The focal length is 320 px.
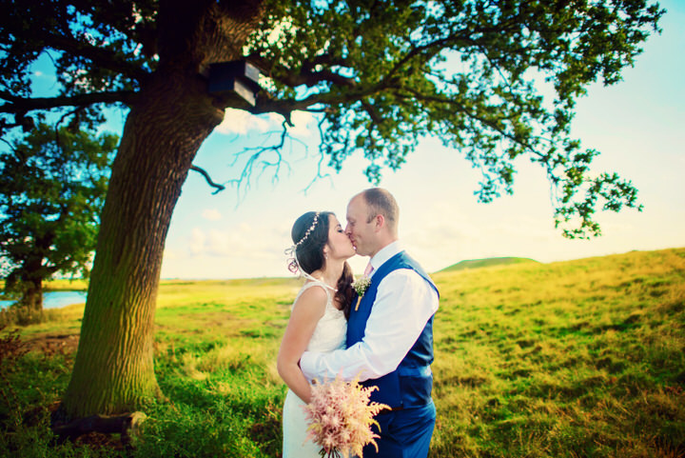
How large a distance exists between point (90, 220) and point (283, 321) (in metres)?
12.8

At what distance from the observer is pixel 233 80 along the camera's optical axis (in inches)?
228

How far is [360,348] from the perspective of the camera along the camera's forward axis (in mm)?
2451

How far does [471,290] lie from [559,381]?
1011cm

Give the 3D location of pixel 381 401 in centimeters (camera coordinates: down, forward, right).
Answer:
(141, 264, 32)

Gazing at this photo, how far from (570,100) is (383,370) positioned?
759 cm

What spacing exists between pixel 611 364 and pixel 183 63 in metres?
10.5

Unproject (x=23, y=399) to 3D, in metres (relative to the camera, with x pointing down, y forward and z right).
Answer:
(3.03, 5.74, -5.67)

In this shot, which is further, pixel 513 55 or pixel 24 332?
pixel 24 332

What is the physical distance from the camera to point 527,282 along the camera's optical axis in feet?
50.3

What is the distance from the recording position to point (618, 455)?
13.8 ft

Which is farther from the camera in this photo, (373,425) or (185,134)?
(185,134)

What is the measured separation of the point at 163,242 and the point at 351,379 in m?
4.84

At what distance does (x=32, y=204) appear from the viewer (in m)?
17.2

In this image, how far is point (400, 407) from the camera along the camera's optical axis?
2615mm

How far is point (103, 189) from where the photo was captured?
18500 millimetres

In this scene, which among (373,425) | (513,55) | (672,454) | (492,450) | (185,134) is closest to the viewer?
(373,425)

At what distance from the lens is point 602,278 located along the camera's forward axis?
11969mm

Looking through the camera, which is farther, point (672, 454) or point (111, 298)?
point (111, 298)

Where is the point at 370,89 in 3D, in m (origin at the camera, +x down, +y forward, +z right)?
(-3.12, 7.26, 0.63)

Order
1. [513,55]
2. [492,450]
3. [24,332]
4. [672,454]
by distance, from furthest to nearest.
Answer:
[24,332]
[513,55]
[492,450]
[672,454]

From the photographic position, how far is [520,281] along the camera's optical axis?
1584cm

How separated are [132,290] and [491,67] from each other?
908 cm
